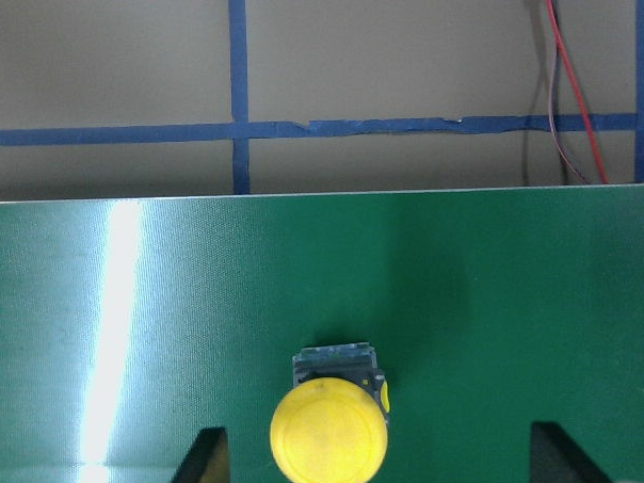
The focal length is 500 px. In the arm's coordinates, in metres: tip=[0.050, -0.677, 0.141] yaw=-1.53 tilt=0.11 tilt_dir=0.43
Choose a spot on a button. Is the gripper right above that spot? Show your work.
Button: pixel (328, 435)
Where the gripper would land: (374, 423)
Gap right in the image ≈ -0.016 m
Gap up in the image ≈ -0.003 m
Image right, in the arm's axes = (cos(yaw), sin(yaw)) = (cos(-1.53), sin(-1.53)) = (0.041, -0.999)
Image up, in the arm's axes = (-sin(yaw), cos(yaw)) = (0.999, 0.041)
Move = gap right · image right + gap up · image up = -0.016 · (0.041, -0.999) + (-0.003) · (0.999, 0.041) = (-0.004, 0.016) m
Target = tip + move = (0.050, -0.677) + (-0.004, 0.016) = (0.046, -0.661) m
Length of the move = √((-0.004)² + 0.016²) = 0.016 m
Lined up (within 0.02 m)? 0.016 < 0.02, so yes
